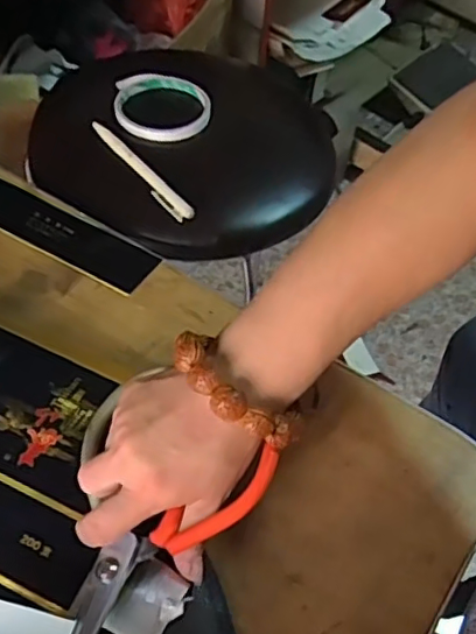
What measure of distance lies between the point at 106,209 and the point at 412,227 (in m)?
0.306

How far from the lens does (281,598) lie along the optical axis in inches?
14.59

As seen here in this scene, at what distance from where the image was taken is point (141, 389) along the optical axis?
14.08 inches

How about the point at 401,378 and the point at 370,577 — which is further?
the point at 401,378

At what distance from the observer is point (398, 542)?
1.284 feet

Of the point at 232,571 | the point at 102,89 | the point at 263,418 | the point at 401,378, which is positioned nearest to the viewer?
the point at 263,418

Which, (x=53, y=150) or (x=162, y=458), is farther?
(x=53, y=150)

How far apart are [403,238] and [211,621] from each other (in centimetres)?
22.8

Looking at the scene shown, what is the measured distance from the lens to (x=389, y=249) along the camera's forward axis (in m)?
0.334

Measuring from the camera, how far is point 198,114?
64.6 cm

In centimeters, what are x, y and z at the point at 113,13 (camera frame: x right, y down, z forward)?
(-16.7, -41.1, 96.1)

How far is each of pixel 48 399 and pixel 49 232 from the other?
175 mm

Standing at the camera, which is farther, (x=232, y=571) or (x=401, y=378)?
(x=401, y=378)

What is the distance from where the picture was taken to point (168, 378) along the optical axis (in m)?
0.356

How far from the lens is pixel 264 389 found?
13.49 inches

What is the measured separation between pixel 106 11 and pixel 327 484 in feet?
2.581

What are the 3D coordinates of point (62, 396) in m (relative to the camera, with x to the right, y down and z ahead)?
(-0.111, 0.052, 0.428)

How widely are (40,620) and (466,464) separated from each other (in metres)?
0.272

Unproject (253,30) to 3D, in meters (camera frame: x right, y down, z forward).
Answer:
(0.026, -0.419, 1.025)

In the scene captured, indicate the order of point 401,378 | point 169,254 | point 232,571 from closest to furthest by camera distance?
point 232,571 → point 169,254 → point 401,378

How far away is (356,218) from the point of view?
1.102 feet

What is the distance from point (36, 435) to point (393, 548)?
0.747ft

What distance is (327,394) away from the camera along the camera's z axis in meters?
0.452
